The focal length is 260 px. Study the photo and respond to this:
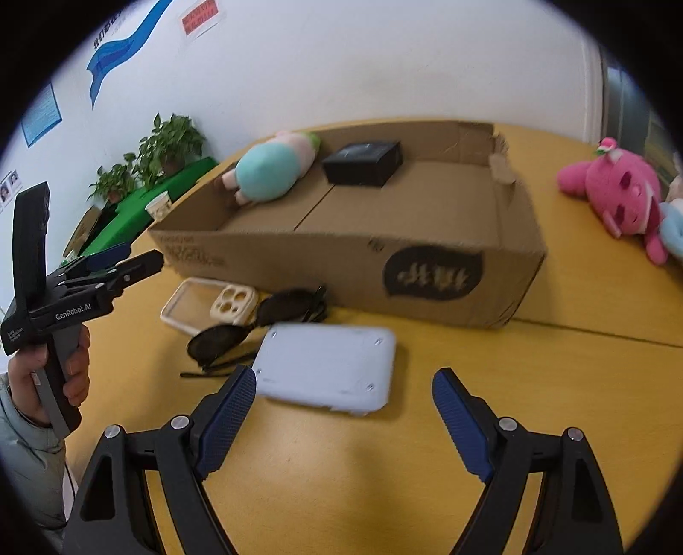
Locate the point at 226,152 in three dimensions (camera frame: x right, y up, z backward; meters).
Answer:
(-0.589, 0.722, -1.080)

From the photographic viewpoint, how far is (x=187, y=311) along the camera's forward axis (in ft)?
0.957

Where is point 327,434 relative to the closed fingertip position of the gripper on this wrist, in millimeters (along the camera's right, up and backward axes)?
(-13, -62, -39)

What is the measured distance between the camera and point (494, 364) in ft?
0.563

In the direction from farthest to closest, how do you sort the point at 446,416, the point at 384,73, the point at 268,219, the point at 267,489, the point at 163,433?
1. the point at 384,73
2. the point at 268,219
3. the point at 267,489
4. the point at 446,416
5. the point at 163,433

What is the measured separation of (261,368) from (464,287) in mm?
158

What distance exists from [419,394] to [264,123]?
1159mm

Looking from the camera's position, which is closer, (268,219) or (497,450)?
(497,450)

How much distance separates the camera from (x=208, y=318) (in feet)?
0.896

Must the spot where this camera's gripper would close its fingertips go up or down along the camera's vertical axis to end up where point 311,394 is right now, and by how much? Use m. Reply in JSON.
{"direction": "down", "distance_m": 0.030}

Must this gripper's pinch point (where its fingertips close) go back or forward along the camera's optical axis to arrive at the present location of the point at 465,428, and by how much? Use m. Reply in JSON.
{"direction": "back", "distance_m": 0.054}

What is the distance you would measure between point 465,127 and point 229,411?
0.477 meters

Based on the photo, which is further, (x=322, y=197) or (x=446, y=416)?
(x=322, y=197)

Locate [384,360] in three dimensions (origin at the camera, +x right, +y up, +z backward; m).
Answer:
(0.028, -0.044, -0.173)

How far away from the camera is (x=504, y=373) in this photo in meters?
0.165

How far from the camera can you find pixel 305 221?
349mm

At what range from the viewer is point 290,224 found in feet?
1.154

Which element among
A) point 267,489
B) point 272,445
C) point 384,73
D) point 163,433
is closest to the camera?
point 163,433

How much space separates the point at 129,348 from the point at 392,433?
0.361 metres

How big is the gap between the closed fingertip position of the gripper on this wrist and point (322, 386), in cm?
4.9

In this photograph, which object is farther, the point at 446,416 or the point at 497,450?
the point at 446,416

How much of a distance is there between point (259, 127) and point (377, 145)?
2.756 ft

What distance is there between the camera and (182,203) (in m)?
0.334

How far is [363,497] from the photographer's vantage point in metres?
0.133

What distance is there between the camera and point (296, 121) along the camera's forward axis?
870 mm

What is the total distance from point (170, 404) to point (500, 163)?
1.435 feet

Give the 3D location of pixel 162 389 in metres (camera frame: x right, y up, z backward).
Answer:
(-0.195, -0.101, -0.221)
